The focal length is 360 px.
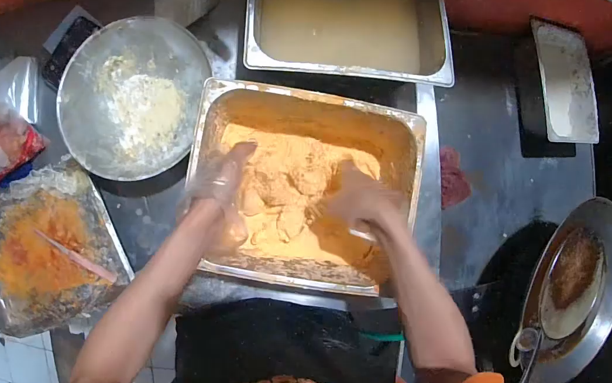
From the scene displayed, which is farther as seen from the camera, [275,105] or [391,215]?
[275,105]

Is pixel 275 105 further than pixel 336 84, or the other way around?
pixel 336 84

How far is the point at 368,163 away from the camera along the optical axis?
0.635 meters

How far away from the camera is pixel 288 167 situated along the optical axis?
22.48 inches

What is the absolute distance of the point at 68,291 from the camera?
1.819 ft

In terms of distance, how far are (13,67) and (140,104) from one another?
1.048 ft

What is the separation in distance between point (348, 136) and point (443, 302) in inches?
12.94

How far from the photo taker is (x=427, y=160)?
65.4 centimetres

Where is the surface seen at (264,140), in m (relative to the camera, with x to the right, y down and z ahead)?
(-0.069, -0.084, 0.593)

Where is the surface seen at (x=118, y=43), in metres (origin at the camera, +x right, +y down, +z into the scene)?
(-0.318, -0.257, 0.520)

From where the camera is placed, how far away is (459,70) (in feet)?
2.882

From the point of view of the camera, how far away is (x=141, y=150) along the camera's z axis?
569 millimetres

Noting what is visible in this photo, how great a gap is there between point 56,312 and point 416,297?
2.066 feet

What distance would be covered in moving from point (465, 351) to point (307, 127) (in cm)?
42.8

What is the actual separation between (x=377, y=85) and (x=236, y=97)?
26.7cm

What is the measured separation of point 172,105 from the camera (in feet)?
1.923

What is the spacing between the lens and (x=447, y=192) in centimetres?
86.0

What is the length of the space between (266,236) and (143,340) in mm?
275

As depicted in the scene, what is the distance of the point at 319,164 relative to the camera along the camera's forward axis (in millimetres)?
600

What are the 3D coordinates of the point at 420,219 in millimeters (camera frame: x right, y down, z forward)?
(214, 52, 639)

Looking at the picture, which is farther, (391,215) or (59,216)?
(59,216)
